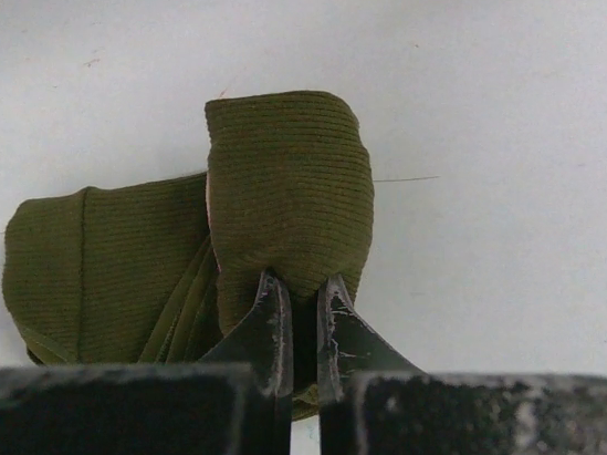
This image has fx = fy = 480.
Is the underwear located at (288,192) inside 0.02 m of the manipulator's finger tips?
Answer:
no
